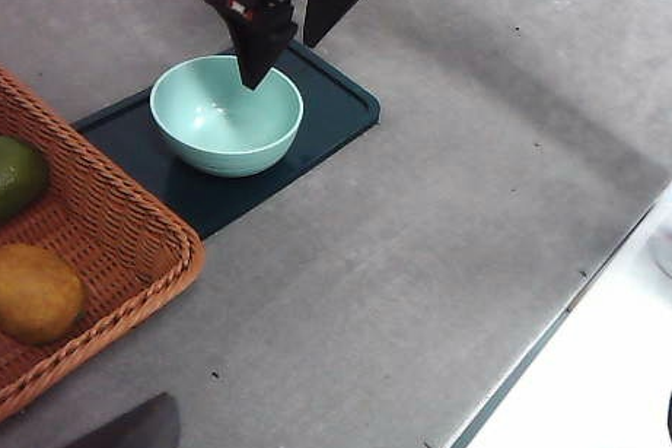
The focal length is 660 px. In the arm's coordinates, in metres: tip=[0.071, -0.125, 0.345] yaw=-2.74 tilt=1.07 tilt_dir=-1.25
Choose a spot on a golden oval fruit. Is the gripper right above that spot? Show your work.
Golden oval fruit: at (29, 294)
Where the gripper would land: below the picture
Gap right in the picture ≈ -0.216 m
Gap up in the picture ≈ 0.193 m
Picture right, in the arm's axes = (cos(yaw), sin(yaw)) = (cos(-2.74), sin(-2.74)) = (-0.920, -0.391)
Picture up, in the arm's axes = (-sin(yaw), cos(yaw)) = (0.391, -0.920)
Move = gap right × picture right + gap up × picture up = -0.216 × (-0.920, -0.391) + 0.193 × (0.391, -0.920) = (0.274, -0.093) m
Target = tip + move = (0.071, -0.125) + (0.274, -0.093) = (0.345, -0.218) m
Length of the move = √(0.274² + (-0.093)²) = 0.289 m
Lined up (within 0.02 m)? 0.289 ≥ 0.02, so no
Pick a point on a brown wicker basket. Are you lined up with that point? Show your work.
Brown wicker basket: at (111, 241)
Where the gripper would land: below the picture
Gap right in the picture ≈ -0.195 m
Gap up in the picture ≈ 0.267 m
Picture right, in the arm's axes = (cos(yaw), sin(yaw)) = (cos(-2.74), sin(-2.74)) = (-0.920, -0.391)
Picture up, in the arm's axes = (-sin(yaw), cos(yaw)) = (0.391, -0.920)
Move = gap right × picture right + gap up × picture up = -0.195 × (-0.920, -0.391) + 0.267 × (0.391, -0.920) = (0.284, -0.169) m
Target = tip + move = (0.071, -0.125) + (0.284, -0.169) = (0.355, -0.294) m
Length of the move = √(0.284² + (-0.169)²) = 0.330 m
Lined up (within 0.02 m)? 0.330 ≥ 0.02, so no
